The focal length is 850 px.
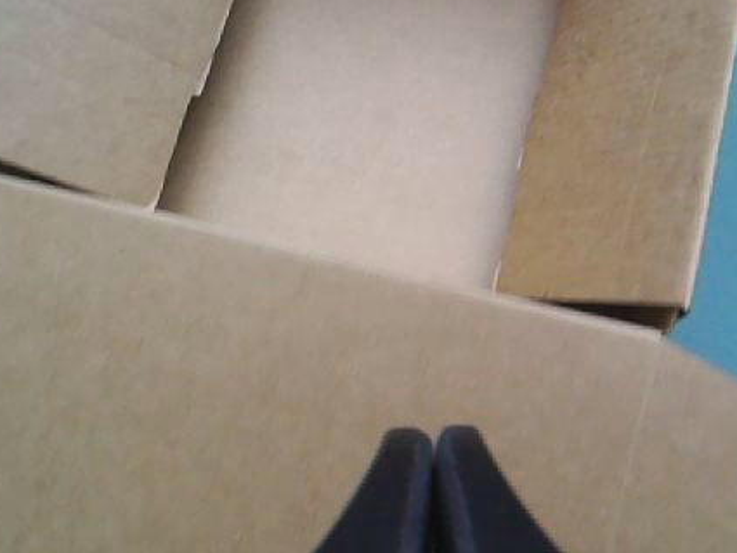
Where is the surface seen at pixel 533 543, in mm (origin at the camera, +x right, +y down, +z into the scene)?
(17, 27, 87)

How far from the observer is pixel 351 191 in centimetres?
39.7

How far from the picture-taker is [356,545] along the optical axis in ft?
0.288

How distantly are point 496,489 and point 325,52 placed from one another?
1.138ft

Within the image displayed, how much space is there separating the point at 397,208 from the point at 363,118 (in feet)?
0.158

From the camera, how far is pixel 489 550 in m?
0.086

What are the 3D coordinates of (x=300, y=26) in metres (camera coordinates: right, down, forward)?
(-0.033, -0.122, 0.422)

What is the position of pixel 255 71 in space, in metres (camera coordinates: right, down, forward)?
(-0.054, -0.099, 0.418)

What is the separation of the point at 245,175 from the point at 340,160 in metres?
0.045

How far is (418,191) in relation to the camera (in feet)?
1.292

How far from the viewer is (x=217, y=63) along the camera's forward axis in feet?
1.385

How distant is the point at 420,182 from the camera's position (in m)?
0.395

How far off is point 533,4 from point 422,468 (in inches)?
13.81

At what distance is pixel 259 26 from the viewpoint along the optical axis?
1.391 ft

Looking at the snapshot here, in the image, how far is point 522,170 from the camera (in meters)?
0.389

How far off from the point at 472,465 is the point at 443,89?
322 mm

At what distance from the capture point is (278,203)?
0.400 m

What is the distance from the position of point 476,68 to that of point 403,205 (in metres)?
0.076
